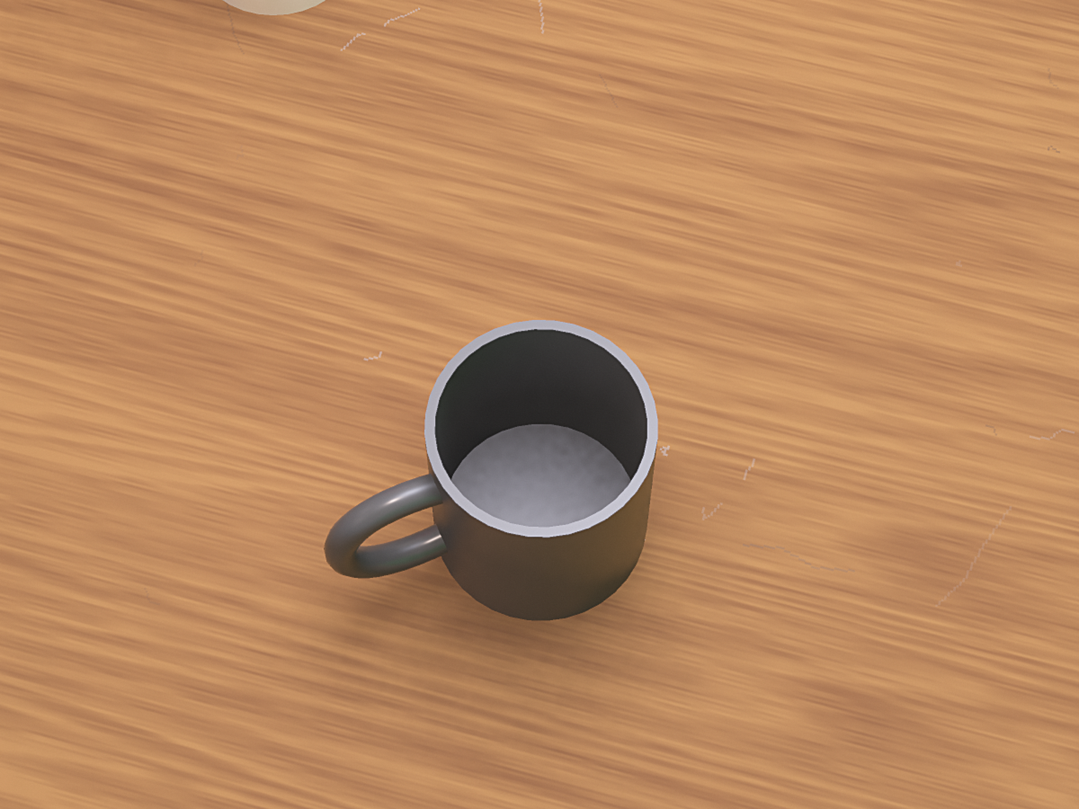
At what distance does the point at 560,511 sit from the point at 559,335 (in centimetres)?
7.9

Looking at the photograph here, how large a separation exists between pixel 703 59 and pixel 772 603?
0.647 ft

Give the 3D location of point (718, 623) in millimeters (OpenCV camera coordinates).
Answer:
(57, 69, 840)

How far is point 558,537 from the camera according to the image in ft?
2.519

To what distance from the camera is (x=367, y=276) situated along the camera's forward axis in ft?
2.904

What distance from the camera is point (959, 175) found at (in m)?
0.900

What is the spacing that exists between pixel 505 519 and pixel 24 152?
0.212 metres

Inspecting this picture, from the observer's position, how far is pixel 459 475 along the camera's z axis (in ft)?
2.803

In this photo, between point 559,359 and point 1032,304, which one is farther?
point 1032,304

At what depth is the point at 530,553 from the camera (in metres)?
0.779

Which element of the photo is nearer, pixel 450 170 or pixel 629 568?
pixel 629 568

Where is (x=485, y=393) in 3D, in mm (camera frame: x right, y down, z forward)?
(-17, -3, 823)

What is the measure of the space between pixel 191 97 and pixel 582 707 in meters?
0.253

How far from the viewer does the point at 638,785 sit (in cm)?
82.1

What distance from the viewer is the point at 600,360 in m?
0.798

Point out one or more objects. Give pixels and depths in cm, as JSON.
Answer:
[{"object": "mug", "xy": [523, 463], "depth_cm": 85.6}]

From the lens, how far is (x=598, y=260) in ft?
2.912

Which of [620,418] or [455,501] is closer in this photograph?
[455,501]
